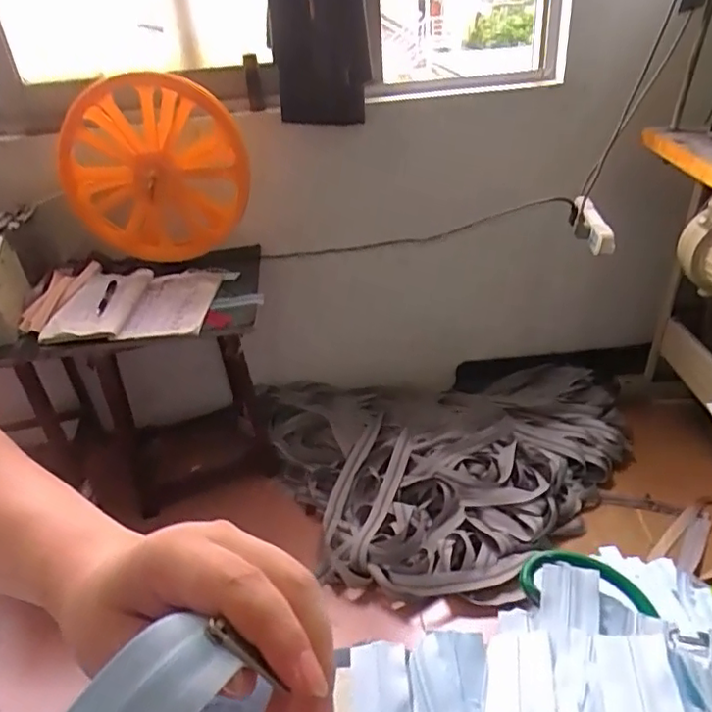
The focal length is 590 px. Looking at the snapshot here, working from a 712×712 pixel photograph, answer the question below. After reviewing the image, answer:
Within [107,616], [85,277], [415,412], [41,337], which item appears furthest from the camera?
[415,412]

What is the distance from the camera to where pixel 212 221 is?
1.141 meters

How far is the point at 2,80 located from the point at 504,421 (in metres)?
1.292

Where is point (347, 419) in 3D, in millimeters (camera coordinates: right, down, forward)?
(-21, 159, 1484)

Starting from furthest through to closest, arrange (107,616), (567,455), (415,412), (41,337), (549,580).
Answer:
(415,412)
(567,455)
(41,337)
(549,580)
(107,616)

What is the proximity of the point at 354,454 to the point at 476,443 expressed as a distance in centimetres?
29.0

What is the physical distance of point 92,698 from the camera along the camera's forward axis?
19.9cm

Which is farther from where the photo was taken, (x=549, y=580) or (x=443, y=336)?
(x=443, y=336)

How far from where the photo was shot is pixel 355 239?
1579 millimetres

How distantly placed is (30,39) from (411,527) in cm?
127.7

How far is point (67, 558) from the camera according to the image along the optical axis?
0.960 feet

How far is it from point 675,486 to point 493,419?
16.63 inches

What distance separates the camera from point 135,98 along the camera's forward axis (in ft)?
3.494

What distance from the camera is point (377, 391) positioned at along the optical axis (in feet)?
5.251

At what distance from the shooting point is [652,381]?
1557 mm

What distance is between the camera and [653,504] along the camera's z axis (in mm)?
1302

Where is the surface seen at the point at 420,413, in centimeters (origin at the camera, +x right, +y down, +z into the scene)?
(16.3, 14.6, 150.5)

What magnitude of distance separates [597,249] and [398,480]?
656 millimetres

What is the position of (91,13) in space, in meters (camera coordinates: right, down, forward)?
(-0.524, -0.680, 1.173)

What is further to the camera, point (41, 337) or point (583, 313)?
point (583, 313)

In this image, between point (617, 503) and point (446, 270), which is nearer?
point (617, 503)

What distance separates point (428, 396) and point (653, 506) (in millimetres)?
593

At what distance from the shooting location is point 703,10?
49.03 inches
